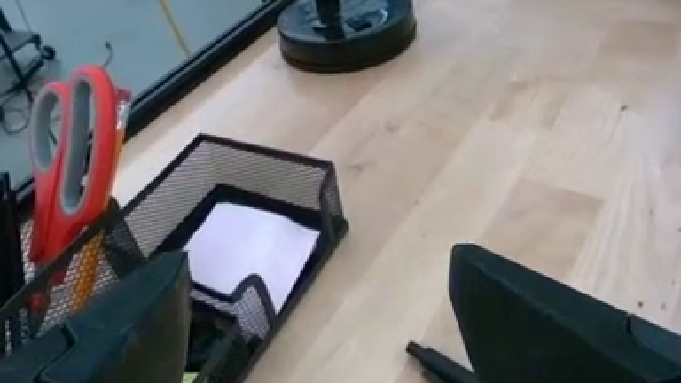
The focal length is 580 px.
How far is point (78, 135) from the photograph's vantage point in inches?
9.80

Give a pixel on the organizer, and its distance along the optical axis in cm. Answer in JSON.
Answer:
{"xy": [201, 174], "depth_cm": 38.0}

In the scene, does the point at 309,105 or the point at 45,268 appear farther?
the point at 309,105

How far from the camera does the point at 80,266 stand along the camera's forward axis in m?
0.248

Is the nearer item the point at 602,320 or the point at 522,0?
the point at 602,320

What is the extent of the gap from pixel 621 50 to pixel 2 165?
2309mm

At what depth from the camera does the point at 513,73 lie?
0.460 meters

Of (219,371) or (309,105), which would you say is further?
(309,105)

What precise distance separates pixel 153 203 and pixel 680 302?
282 millimetres

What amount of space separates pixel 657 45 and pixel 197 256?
37.6cm

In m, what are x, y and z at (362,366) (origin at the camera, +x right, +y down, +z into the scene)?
(0.010, 0.086, 0.290)

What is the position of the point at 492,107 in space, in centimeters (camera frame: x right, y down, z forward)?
(10.8, -6.2, 43.3)

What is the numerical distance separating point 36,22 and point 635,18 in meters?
3.533

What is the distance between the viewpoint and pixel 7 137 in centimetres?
230.0

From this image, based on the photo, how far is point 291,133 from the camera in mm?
447

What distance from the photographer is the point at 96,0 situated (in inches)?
131.34

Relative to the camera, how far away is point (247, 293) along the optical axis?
0.282 metres

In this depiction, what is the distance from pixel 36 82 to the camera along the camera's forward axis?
2624 mm
